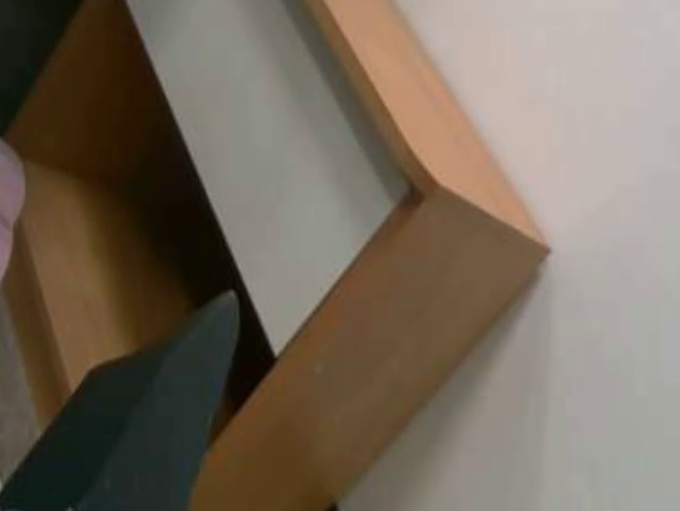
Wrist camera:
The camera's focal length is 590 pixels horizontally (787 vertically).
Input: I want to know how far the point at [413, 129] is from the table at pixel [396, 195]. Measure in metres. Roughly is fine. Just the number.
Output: 0.04
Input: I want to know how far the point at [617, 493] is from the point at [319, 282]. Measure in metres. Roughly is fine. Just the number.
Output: 0.41
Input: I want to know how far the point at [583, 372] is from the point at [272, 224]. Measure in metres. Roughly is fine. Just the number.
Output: 0.39
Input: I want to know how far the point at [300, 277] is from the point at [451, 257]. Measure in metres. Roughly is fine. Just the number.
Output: 0.13
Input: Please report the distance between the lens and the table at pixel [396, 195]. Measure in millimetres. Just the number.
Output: 421
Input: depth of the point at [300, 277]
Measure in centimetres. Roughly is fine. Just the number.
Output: 47
